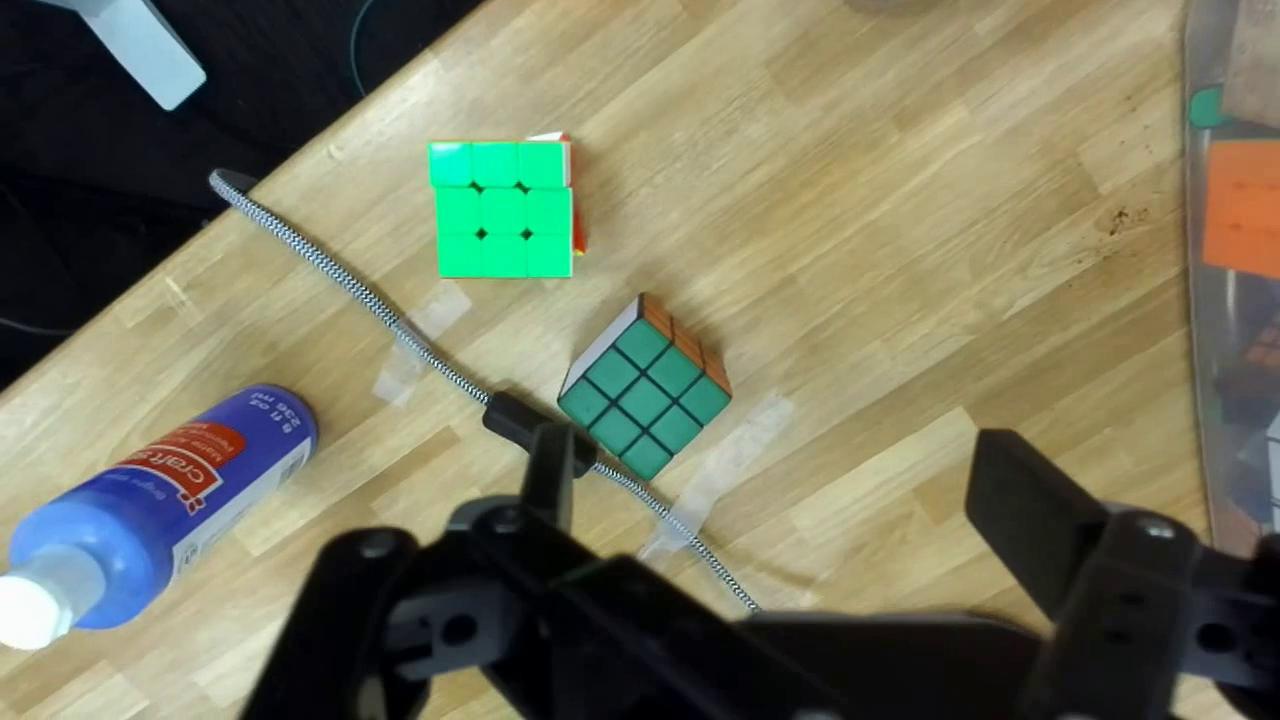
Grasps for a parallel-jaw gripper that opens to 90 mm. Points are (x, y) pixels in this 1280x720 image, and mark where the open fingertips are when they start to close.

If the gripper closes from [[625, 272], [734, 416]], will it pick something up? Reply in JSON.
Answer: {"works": true}

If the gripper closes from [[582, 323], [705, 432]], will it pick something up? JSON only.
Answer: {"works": true}

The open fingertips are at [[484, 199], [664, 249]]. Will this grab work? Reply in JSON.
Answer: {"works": false, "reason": "finger_hits_object"}

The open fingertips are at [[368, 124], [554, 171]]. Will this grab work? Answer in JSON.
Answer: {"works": false, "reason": "finger_hits_object"}

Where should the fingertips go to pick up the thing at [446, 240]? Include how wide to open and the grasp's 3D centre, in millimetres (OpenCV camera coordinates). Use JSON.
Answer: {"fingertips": [[429, 206], [603, 207]], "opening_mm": 77, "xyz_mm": [-55, -69, 322]}

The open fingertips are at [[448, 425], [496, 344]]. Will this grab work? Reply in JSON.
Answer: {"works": true}

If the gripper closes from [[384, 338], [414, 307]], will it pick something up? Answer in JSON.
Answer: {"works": true}

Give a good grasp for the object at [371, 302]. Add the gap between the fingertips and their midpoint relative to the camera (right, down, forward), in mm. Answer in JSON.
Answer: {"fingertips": [[382, 349], [419, 298]], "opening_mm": 33, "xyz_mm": [-118, -19, 362]}

